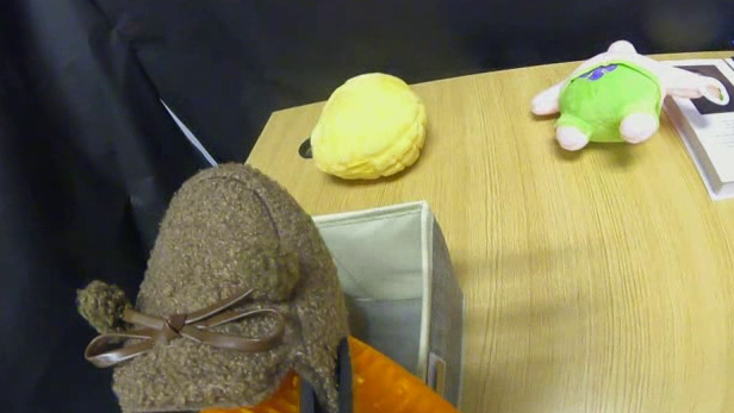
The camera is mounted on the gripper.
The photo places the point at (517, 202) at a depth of 43.5cm.
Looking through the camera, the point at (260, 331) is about 11.6cm away.
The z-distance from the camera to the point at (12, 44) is 49.3cm.
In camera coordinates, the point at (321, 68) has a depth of 78.2cm.
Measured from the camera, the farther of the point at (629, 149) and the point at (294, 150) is the point at (294, 150).
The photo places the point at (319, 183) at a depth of 57.7cm.
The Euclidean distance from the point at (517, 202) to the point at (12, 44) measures 99.5cm.
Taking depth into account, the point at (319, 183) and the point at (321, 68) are 36.4cm apart.
